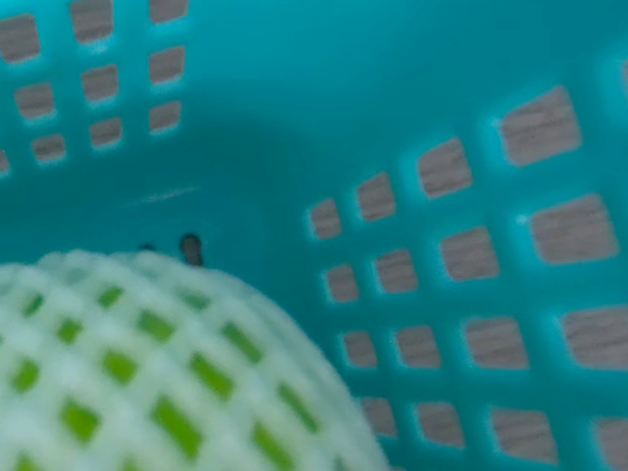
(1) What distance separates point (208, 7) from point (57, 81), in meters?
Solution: Around 0.026 m.
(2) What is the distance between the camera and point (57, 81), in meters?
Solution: Around 0.094 m.
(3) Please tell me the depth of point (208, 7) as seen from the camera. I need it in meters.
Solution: Around 0.093 m.
